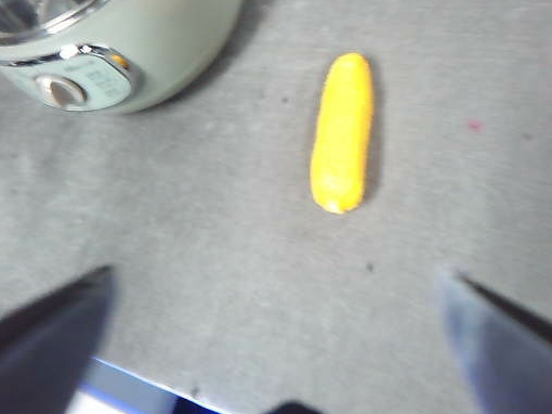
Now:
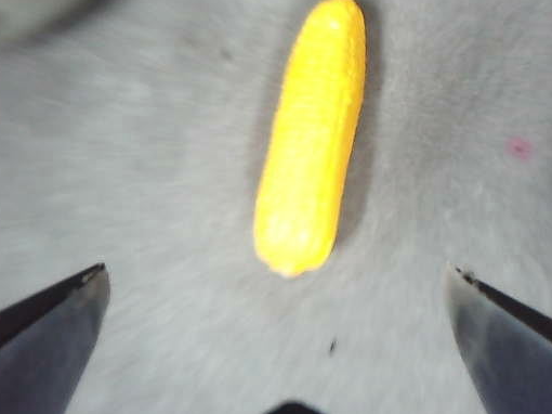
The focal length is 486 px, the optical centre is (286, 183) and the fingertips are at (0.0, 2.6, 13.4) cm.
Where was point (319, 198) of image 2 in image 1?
[352, 157]
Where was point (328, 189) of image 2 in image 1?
[355, 152]
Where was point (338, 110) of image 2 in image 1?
[357, 107]
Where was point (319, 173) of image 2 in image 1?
[349, 143]
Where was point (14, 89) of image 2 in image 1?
[149, 139]
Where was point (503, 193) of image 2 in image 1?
[467, 152]
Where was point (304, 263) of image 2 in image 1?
[345, 202]
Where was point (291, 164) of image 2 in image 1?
[331, 140]
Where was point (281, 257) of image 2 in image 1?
[329, 196]
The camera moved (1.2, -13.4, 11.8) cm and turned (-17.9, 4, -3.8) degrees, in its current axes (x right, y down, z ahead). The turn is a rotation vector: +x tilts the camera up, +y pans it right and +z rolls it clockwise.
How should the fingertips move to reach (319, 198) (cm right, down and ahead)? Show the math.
In image 1: (352, 157)
Lens distortion: small
Without the rotation = (352, 157) rotated by (17.9, -4, 3.8) degrees = (328, 1)
Parallax in y = 1 - 198 = -197 px
Pixels from centre = 1 - 183 = -182 px
Depth = (focal length · move down - pixels from centre · move ahead) / parallax = (486 · (-13.4) - (-182) · 11.8) / (-197) = (-6512.4 - (-2147.6)) / (-197) = -4364.8 / (-197) = 22.2 cm
Right of the camera = (x - centre x) · depth / focal length = (319 - 286) · 22.2 / 486 = 1.5 cm
Down from the camera = (y - centre y) · depth / focal length = (198 - 183) · 22.2 / 486 = 0.7 cm
Offset = (right, down, depth) - fingertips = (1.5, 0.7, 22.2) - (0.0, 2.6, 13.4) = (1.5, -1.9, 8.8) cm
Would closing now pinch that exact spot? no
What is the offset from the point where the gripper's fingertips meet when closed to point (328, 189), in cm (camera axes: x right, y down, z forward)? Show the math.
In image 1: (355, 152)
Lens distortion: small
Without the rotation = (355, 152) rotated by (17.9, -4, 3.8) degrees = (331, -4)
Parallax in y = -4 - 189 = -193 px
Pixels from centre = -4 - 183 = -187 px
Depth = (focal length · move down - pixels from centre · move ahead) / parallax = (486 · (-13.4) - (-187) · 11.8) / (-193) = (-6512.4 - (-2206.6)) / (-193) = -4305.8 / (-193) = 22.3 cm
Right of the camera = (x - centre x) · depth / focal length = (328 - 286) · 22.3 / 486 = 1.9 cm
Down from the camera = (y - centre y) · depth / focal length = (189 - 183) · 22.3 / 486 = 0.3 cm
Offset = (right, down, depth) - fingertips = (1.9, 0.3, 22.3) - (0.0, 2.6, 13.4) = (1.9, -2.3, 8.9) cm
Would closing now pinch that exact spot? no
